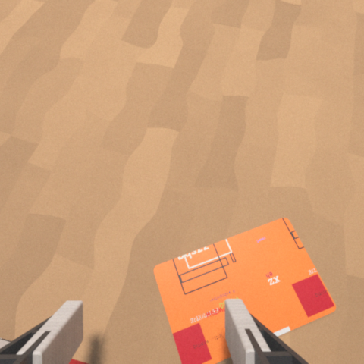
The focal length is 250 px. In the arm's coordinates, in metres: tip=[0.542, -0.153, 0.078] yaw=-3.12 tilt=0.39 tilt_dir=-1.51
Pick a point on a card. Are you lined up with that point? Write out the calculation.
Card: at (247, 275)
Spot straight below the gripper: (160, 312)
Gap right in the picture: about 0.048 m
Gap up in the picture: about 0.019 m
Picture right, in the arm's axes = (cos(yaw), sin(yaw)) = (cos(-3.12), sin(-3.12)) = (-1.000, -0.022)
Picture up, in the arm's axes = (-sin(yaw), cos(yaw)) = (0.022, -1.000)
Move = gap right * picture right + gap up * picture up = 0.048 * (-1.000, -0.022) + 0.019 * (0.022, -1.000) = (-0.048, -0.020) m
Goal = tip + move = (0.542, -0.153) + (-0.048, -0.020) = (0.494, -0.173) m
Length of the move = sqrt((-0.048)^2 + (-0.020)^2) = 0.052 m
Lined up (within 0.02 m)? 0.052 >= 0.02, so no
